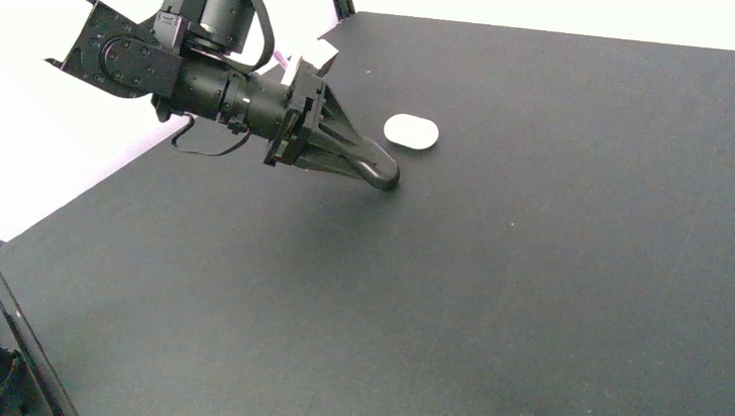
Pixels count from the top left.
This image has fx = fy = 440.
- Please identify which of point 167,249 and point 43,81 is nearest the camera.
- point 167,249
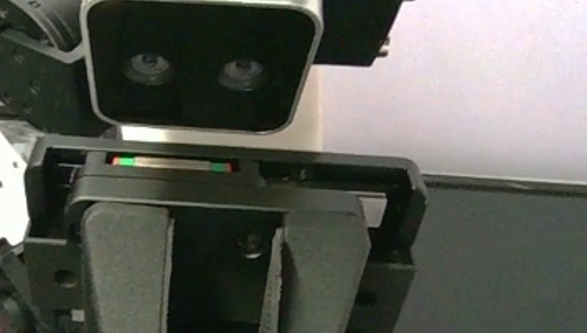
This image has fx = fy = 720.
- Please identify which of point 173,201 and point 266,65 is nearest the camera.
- point 266,65
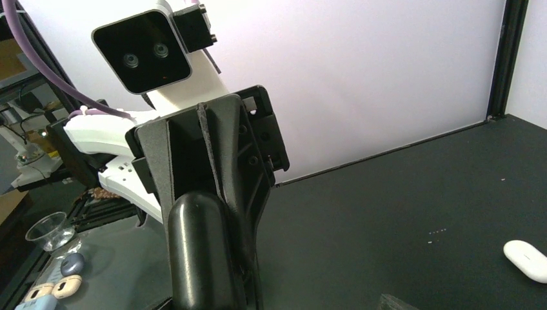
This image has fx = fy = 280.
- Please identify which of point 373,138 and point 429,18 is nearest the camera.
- point 429,18
